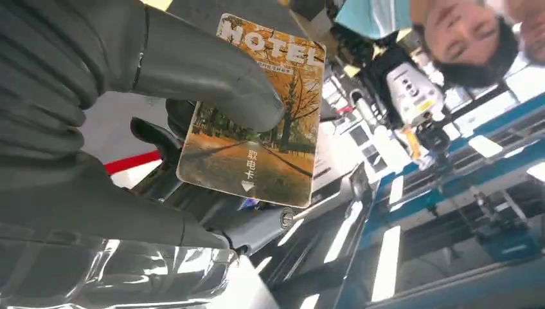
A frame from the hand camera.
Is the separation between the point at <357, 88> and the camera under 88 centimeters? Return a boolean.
false
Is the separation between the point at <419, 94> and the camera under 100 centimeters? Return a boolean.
false
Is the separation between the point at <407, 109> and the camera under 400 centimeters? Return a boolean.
true
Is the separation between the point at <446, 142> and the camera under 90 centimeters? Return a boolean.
false
